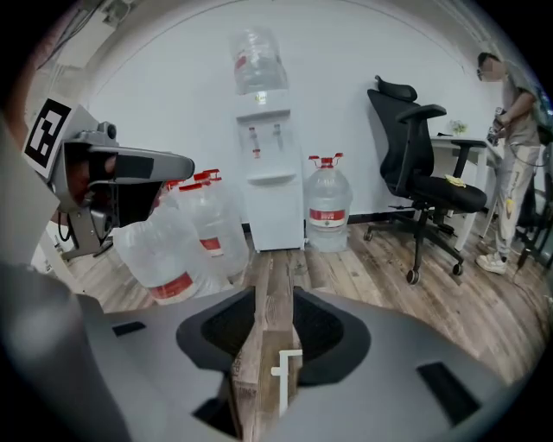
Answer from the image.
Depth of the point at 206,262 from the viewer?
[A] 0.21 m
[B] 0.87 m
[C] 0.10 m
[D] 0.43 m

[D]

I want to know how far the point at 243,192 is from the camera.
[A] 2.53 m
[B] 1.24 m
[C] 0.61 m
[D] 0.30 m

[C]

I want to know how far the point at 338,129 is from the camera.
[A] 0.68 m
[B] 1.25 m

[A]

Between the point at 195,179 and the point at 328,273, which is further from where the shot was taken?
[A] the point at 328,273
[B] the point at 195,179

[A]

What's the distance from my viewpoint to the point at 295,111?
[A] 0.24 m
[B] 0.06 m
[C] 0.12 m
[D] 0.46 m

[D]

